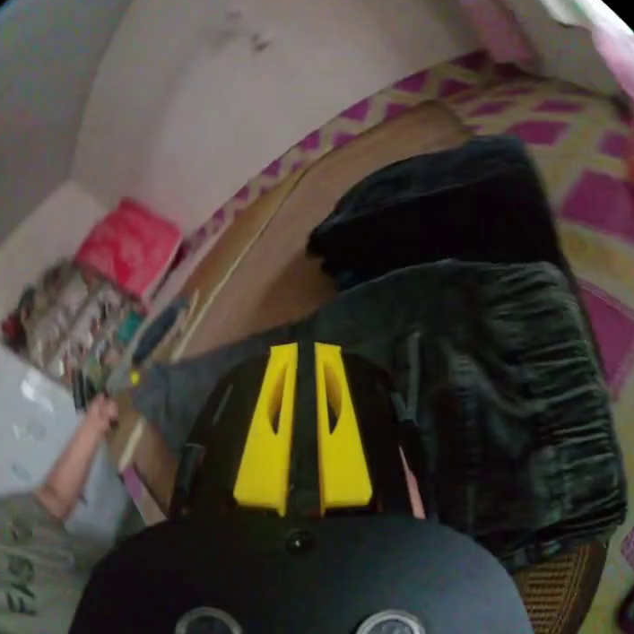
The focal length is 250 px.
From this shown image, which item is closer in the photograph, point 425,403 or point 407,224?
point 425,403

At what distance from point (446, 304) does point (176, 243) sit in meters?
3.23

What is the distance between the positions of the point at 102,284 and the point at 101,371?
1048 millimetres

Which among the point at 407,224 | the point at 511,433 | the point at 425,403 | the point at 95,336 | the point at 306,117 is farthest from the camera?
the point at 95,336

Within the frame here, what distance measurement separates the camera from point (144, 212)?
2576 millimetres

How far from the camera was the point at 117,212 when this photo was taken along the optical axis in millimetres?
2401

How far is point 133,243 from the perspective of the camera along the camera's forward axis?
248.0 centimetres

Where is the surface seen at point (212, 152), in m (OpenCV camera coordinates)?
(-0.931, -1.520, 1.953)

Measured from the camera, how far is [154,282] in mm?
2579

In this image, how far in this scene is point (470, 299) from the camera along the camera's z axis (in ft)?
0.78

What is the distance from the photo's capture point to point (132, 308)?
2643 mm

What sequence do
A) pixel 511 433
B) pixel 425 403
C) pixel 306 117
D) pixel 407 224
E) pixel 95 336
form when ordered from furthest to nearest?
pixel 95 336 → pixel 306 117 → pixel 407 224 → pixel 425 403 → pixel 511 433

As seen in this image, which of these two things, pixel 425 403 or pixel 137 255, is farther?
pixel 137 255

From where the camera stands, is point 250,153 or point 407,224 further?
point 250,153

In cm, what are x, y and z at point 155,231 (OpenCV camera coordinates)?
(-192.6, -107.5, 262.7)

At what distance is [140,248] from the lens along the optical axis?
8.265ft

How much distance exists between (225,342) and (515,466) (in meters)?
0.66

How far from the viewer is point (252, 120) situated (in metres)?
1.68

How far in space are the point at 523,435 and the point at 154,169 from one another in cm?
322.3

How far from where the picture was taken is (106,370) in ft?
7.54

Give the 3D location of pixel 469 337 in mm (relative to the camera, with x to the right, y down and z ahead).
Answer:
(150, 17, 223)

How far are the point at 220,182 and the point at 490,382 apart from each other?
2.64 m

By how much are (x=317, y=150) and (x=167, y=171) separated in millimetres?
1615
